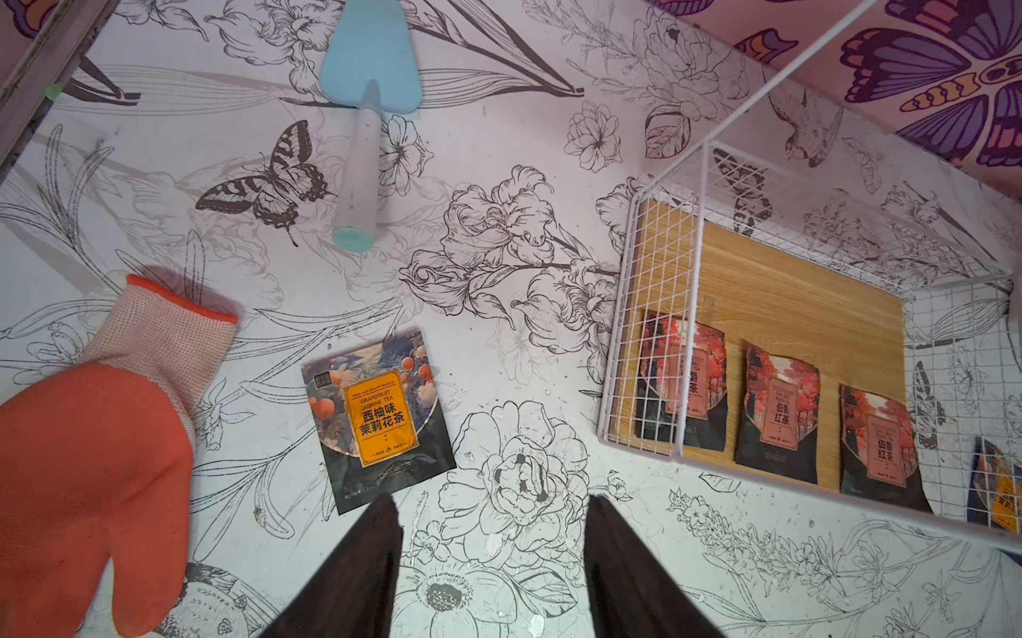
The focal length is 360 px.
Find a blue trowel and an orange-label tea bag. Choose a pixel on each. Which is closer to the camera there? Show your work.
Blue trowel: at (364, 110), depth ≈ 26.0 cm
Orange-label tea bag: at (381, 420), depth ≈ 23.4 cm
Comparison: 23.4 < 26.0
Closer: orange-label tea bag
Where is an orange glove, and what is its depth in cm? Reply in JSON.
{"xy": [93, 459], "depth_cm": 19.6}
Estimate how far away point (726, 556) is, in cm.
27.8
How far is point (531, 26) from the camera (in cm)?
32.5
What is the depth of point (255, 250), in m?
0.24
